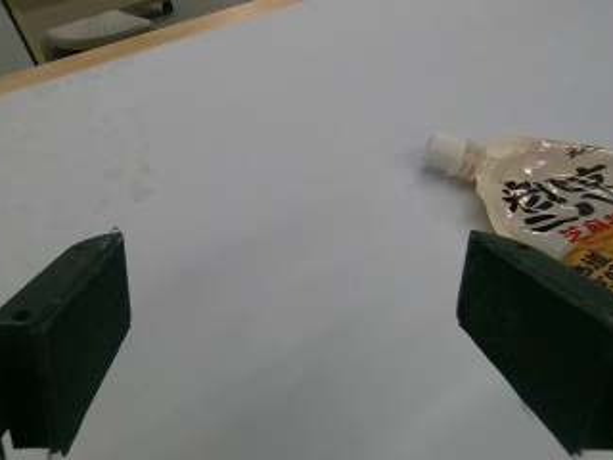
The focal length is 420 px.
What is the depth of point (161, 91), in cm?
31.3
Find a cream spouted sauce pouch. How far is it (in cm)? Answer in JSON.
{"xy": [566, 192], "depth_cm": 19.5}
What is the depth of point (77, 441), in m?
0.150
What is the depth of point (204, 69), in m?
0.328
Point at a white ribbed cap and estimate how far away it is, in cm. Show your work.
Pixel: (445, 148)
Edges: (425, 148), (462, 158)
Apparent span = sqrt((462 - 425)**2 + (158 - 148)**2) = 38 px
Real span ~ 1.8 cm
Distance from the camera = focal length * real span / apparent span = 420 * 1.8 / 38 = 19.9 cm
